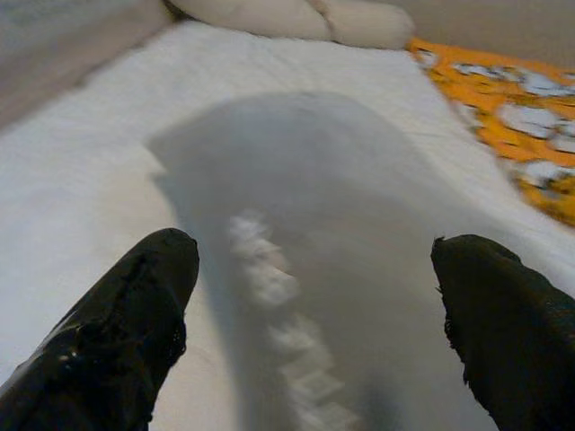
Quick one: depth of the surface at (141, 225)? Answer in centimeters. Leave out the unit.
39.3
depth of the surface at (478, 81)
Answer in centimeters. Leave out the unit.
89.3
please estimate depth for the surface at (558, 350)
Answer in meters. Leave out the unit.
0.060
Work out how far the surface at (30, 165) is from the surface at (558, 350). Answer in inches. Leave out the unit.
21.0
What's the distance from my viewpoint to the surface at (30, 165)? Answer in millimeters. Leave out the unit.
447
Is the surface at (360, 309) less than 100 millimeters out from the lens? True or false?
false
